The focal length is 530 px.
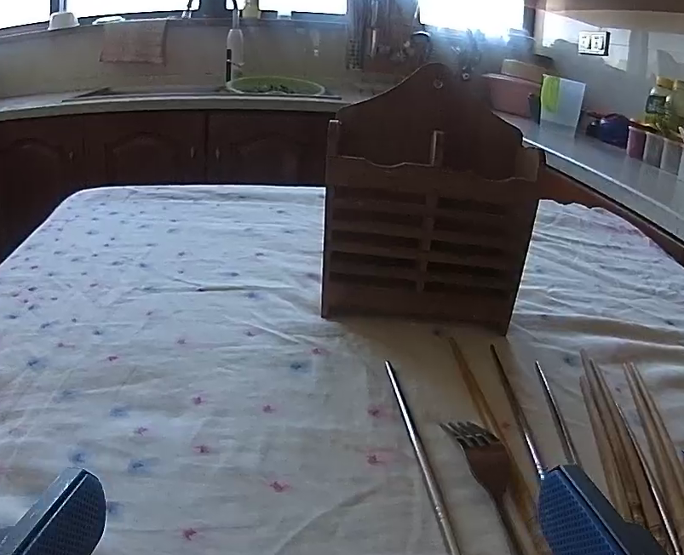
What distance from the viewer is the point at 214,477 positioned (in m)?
0.225

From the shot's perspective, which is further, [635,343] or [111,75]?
[111,75]

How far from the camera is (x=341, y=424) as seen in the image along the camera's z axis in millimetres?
270

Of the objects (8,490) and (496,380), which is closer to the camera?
(8,490)

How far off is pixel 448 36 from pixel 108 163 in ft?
3.989

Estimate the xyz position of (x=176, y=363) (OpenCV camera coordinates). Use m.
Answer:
(-0.100, 0.051, 0.304)

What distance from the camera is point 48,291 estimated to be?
374 mm

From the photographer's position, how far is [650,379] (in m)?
0.334

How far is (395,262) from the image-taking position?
0.364m

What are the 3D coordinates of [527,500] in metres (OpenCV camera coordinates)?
(0.091, 0.105, 0.226)

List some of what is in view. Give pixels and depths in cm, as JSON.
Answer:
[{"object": "table", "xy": [174, 408], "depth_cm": 26.6}, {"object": "metal chopstick", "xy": [442, 518], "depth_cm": 21.2}, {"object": "slatted wooden utensil holder", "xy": [429, 237], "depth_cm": 35.3}, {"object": "fork", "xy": [493, 476], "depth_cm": 24.1}]

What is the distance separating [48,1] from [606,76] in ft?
7.013

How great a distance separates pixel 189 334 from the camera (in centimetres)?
33.6

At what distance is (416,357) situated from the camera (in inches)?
13.28

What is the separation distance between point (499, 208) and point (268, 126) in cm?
113.2

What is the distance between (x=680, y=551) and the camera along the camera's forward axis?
18.9 centimetres

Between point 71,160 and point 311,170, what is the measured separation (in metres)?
0.683

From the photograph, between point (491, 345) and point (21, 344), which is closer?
point (21, 344)
